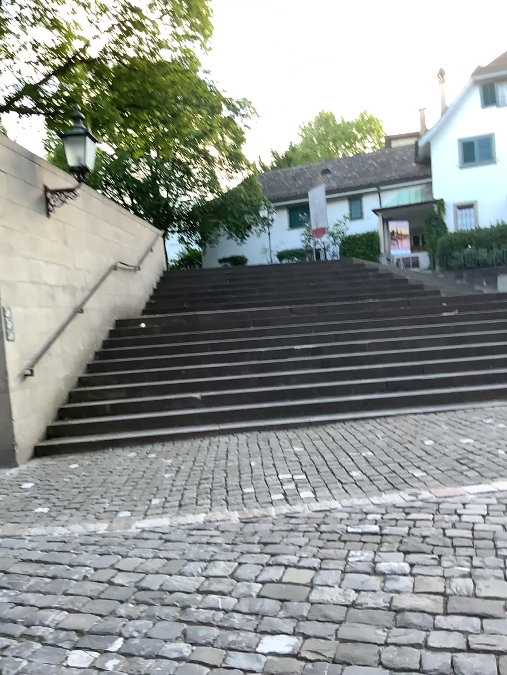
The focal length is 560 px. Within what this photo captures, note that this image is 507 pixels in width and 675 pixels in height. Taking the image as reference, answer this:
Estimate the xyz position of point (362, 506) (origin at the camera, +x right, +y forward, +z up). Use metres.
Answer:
(0.72, 3.70, -1.16)

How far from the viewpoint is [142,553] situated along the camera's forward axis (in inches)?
128

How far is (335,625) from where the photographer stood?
233 cm

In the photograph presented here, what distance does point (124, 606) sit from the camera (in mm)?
2654

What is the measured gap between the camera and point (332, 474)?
441cm

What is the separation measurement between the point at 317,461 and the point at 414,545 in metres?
1.79

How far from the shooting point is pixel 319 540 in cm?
320

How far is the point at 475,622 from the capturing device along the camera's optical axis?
7.38ft

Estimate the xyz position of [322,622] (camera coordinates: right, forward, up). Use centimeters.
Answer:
(29, 236, -123)

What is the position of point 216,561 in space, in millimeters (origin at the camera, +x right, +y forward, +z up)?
(-194, 3047, -1254)

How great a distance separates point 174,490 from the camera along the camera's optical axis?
4.37 metres

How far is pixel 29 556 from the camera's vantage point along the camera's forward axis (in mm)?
3318

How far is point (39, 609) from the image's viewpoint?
8.79ft

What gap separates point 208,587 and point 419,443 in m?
2.81
